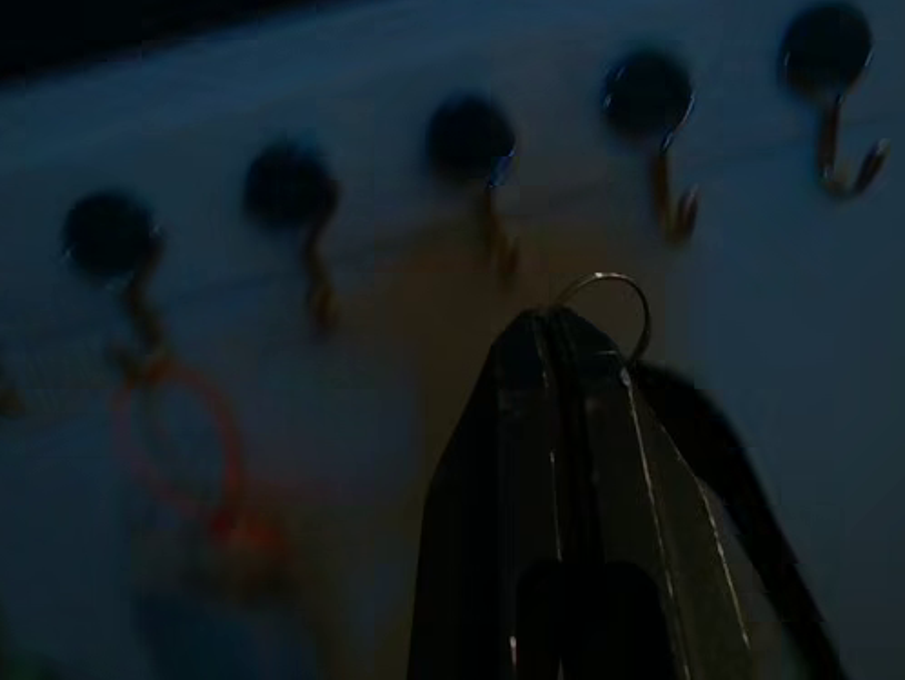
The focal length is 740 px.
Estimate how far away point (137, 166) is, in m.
0.157
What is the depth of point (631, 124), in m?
0.160
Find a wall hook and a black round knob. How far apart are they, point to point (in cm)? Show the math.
Wall hook: pixel (827, 48), depth ~ 16.0 cm
Black round knob: pixel (109, 230), depth ~ 15.8 cm
Gap across the image ~ 16.1 cm
Depth gap = 16.0 - 15.8 = 0.2 cm
Total distance = sqrt(gap across the image**2 + depth gap**2) = sqrt(16.1**2 + 0.2**2) = 16.1 cm
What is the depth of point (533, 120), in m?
0.159
